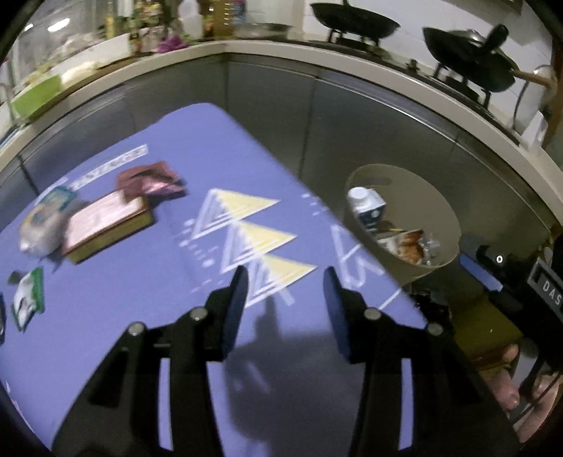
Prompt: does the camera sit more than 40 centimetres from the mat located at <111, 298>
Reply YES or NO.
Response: NO

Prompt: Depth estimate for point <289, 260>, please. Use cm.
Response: 19.1 centimetres

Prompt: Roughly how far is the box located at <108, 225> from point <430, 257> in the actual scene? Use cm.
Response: 42.3 centimetres

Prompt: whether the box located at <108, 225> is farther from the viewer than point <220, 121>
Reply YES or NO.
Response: NO

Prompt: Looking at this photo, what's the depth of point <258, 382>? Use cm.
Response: 12.7 centimetres

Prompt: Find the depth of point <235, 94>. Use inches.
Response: 26.4 inches

